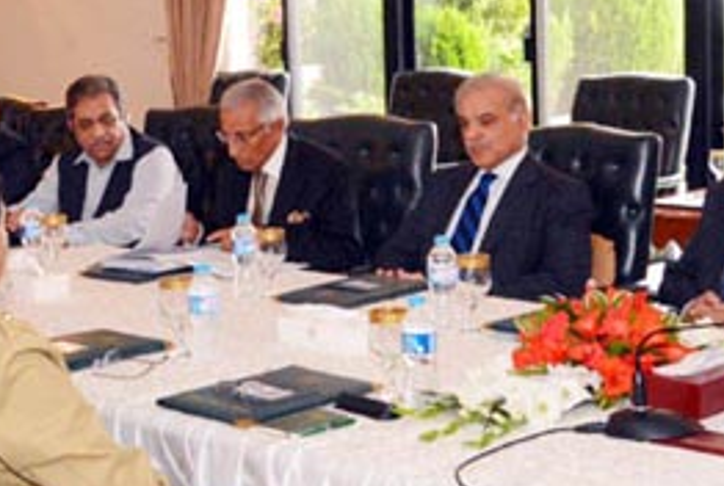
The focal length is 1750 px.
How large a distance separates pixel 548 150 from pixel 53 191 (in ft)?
6.29

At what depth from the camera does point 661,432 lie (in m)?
2.76

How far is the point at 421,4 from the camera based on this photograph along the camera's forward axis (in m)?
9.07

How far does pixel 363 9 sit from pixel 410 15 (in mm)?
350

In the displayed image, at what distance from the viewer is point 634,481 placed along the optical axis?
8.32ft

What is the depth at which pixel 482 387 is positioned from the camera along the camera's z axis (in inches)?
116

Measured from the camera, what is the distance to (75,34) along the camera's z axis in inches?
412

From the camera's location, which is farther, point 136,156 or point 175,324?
point 136,156

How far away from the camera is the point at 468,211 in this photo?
490 centimetres

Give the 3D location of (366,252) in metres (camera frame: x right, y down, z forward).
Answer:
(0.01, 0.03, 5.55)

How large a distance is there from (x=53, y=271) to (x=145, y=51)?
5357mm

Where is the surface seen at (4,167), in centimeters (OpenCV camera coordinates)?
(-136, -29, 681)

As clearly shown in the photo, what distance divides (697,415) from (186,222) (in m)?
3.21

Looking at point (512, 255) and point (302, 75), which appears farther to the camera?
point (302, 75)

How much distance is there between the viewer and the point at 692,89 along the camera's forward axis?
714cm

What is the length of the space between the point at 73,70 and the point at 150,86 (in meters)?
0.83

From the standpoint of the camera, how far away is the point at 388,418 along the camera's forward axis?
3.02 meters

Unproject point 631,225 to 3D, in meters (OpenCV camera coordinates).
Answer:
(0.78, -0.05, 5.06)

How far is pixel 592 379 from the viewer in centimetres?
302

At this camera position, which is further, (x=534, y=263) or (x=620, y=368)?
(x=534, y=263)

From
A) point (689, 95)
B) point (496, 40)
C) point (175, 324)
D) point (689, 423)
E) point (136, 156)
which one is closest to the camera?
point (689, 423)

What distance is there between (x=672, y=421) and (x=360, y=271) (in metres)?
2.29

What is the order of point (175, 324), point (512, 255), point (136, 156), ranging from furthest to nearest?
point (136, 156) → point (512, 255) → point (175, 324)
